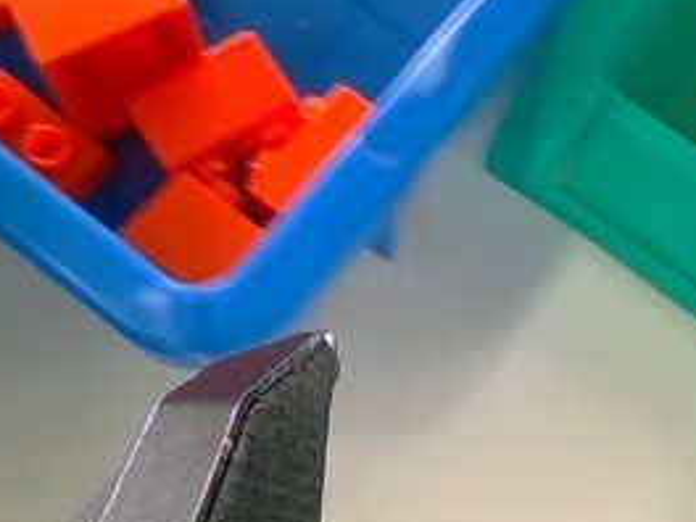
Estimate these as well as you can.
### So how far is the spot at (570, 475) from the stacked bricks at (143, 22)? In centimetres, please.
Roughly 12.7 centimetres in a straight line.

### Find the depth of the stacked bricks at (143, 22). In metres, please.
About 0.210 metres from the camera.

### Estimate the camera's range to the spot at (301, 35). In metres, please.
0.246 metres, roughly.

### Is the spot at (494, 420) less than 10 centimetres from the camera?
No

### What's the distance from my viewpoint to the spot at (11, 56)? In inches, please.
It's 9.3 inches away.

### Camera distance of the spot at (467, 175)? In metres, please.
Around 0.235 metres.

